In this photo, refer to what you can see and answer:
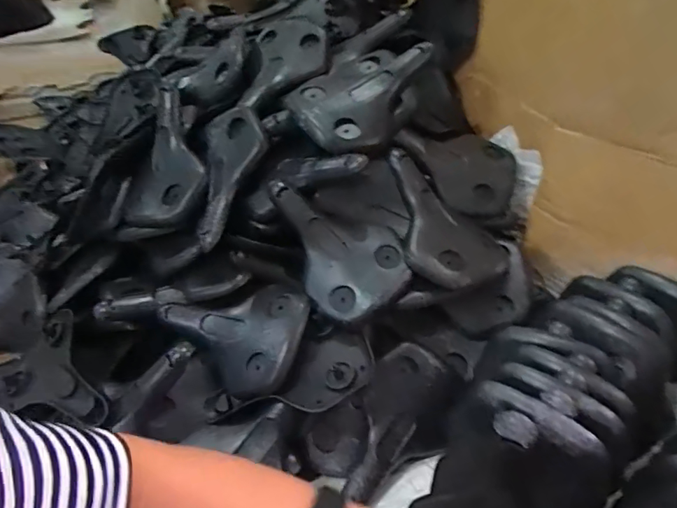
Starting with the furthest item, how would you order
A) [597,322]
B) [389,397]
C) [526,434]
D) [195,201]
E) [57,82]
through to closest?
[57,82] > [195,201] > [389,397] > [597,322] > [526,434]

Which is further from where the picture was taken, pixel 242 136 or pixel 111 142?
pixel 111 142

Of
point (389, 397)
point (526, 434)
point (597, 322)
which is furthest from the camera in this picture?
point (389, 397)

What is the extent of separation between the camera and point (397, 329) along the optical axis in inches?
30.27

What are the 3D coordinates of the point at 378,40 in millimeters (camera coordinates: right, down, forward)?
(78, -413, 918)

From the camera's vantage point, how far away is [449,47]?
951 millimetres

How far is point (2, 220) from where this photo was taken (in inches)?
44.67

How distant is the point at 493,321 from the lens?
0.738 metres

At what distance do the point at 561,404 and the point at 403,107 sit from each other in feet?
1.658

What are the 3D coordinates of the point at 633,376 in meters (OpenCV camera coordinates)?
(0.368, 0.153, 0.593)

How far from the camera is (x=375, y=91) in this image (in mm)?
767

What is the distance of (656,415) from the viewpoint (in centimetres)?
59.6

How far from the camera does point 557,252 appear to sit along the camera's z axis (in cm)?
77.6

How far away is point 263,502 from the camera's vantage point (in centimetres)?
34.4

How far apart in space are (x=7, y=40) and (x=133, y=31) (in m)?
0.941

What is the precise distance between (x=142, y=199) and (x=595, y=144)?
0.717m

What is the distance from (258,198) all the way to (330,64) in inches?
11.75

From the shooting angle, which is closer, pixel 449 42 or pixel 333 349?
pixel 333 349

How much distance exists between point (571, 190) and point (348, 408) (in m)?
0.460

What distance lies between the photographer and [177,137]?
2.656 feet

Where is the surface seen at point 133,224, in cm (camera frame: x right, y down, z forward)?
(-35.1, -5.1, 81.7)

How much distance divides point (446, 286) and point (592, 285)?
0.707ft

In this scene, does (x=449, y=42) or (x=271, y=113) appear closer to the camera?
(x=271, y=113)
